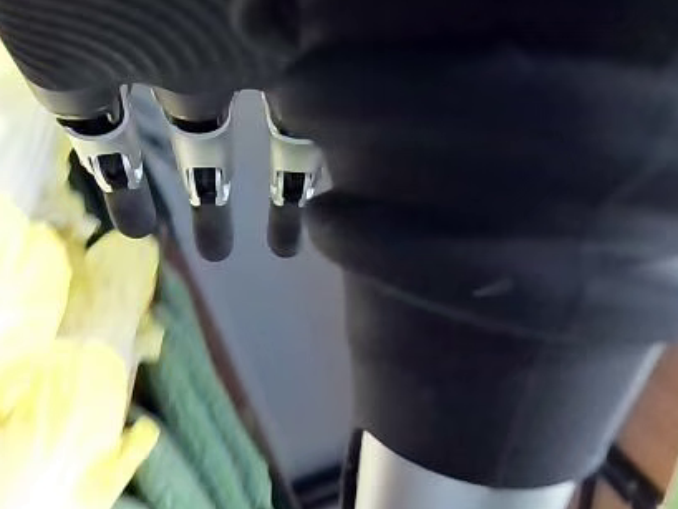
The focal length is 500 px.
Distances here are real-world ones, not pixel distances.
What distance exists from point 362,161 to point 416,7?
0.054 feet

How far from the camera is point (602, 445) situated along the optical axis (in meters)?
0.072

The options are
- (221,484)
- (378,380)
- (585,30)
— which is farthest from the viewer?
(221,484)

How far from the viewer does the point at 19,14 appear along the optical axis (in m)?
0.075

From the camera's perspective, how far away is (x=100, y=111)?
0.389 feet

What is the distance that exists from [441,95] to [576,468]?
5.5 centimetres

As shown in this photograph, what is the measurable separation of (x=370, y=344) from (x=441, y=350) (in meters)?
0.010

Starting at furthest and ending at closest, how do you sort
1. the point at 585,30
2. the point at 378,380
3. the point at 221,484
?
the point at 221,484, the point at 378,380, the point at 585,30

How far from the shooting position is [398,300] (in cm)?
6.3

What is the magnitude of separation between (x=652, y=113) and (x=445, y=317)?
0.093 ft

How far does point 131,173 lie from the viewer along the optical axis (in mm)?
156

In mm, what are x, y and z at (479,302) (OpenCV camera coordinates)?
(16, 6, 58)

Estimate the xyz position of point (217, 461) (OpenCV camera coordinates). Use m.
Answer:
(-0.141, 0.241, 0.549)

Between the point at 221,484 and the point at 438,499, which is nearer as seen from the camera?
the point at 438,499

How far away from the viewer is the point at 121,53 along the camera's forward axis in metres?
0.082

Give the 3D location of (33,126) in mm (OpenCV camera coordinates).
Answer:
(-195, -80, 320)

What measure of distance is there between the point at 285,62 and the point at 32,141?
12.50 inches

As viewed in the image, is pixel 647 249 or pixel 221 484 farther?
pixel 221 484

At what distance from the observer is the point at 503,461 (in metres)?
0.067

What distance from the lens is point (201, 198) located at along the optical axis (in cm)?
18.6

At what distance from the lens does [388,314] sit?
0.214ft
